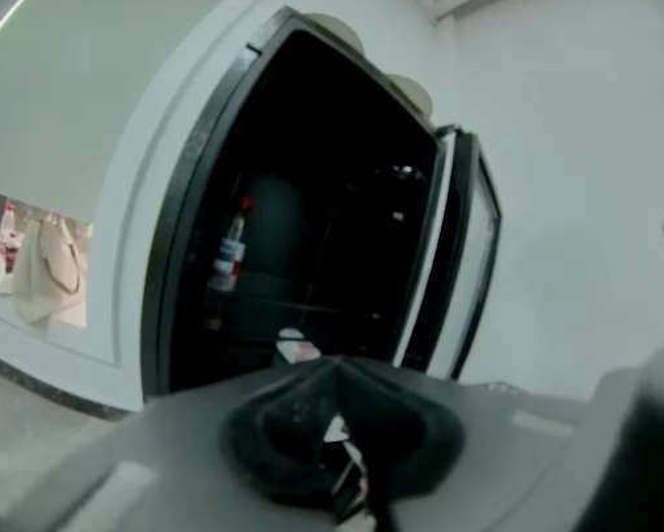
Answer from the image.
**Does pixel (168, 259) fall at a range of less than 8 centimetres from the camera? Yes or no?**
No

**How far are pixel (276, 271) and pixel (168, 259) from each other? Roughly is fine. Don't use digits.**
Thirty-six centimetres

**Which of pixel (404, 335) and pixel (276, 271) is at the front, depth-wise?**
Pixel (404, 335)

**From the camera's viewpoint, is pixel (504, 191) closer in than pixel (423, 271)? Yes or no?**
No

